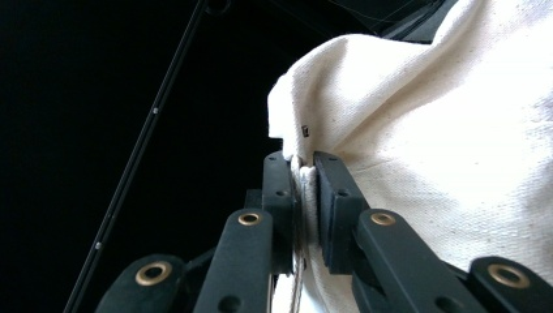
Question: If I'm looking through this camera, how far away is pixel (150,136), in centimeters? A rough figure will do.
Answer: It's roughly 111 centimeters from the lens.

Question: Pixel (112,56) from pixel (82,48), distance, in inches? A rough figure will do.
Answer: Close to 4 inches.

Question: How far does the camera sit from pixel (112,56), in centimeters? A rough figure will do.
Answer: 106 centimeters or so.

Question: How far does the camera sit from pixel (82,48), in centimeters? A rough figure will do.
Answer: 102 centimeters from the camera.

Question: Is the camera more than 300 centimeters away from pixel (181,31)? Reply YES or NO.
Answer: NO

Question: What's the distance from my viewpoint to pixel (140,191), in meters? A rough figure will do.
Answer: Approximately 1.09 meters.

